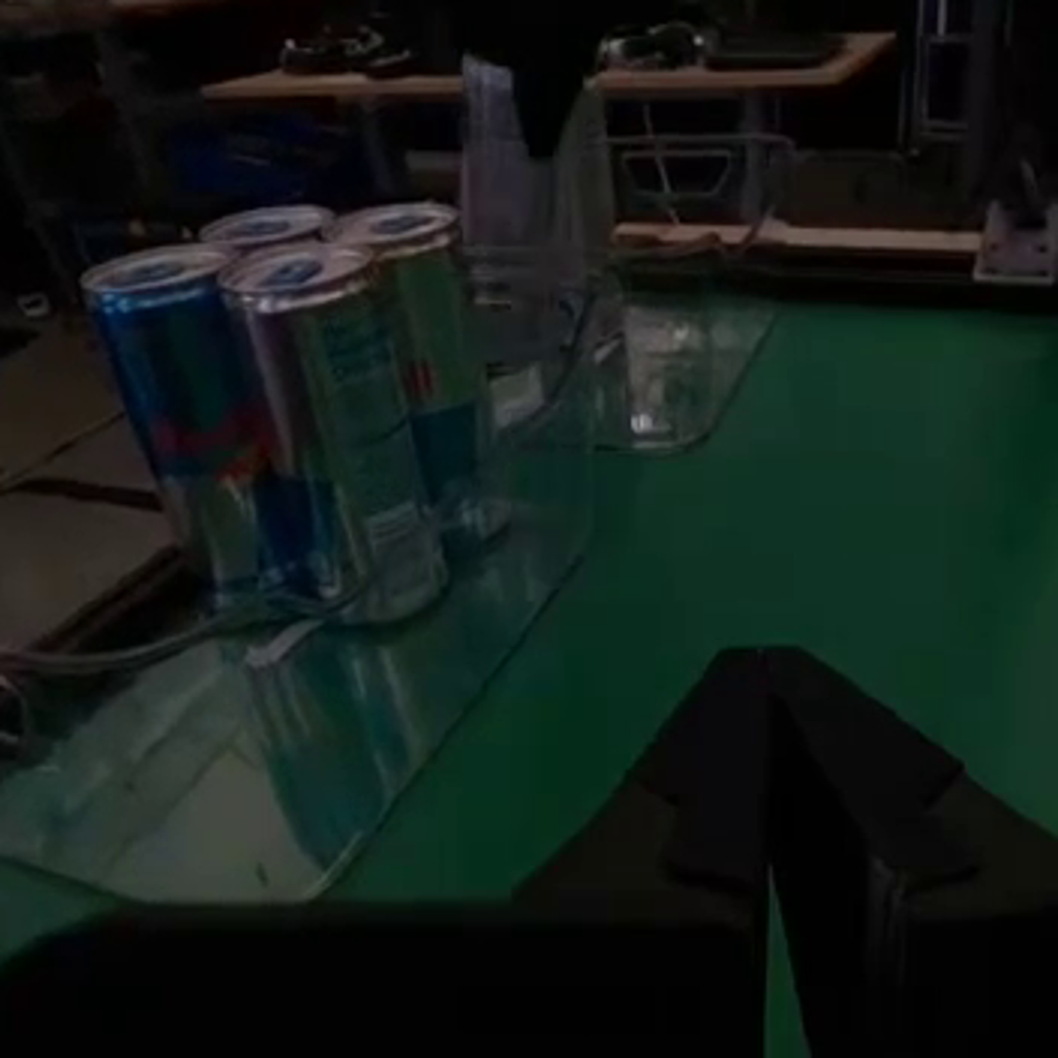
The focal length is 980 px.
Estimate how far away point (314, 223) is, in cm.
37.4
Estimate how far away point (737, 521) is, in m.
0.431
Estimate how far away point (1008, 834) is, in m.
0.064
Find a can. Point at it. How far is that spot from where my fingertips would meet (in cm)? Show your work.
Where the fingertips would meet: at (752, 696), depth ≈ 11.0 cm
Can: at (299, 290), depth ≈ 31.8 cm
Forward = object depth − fingertip depth = 31.8 − 11.0 = 20.8 cm
Right of the fingertips ≈ -12.9 cm
Down from the fingertips ≈ -9.6 cm
Total distance = √(forward² + right² + down²) = √(20.8² + (-12.9)² + (-9.6)²) = 26.3 cm
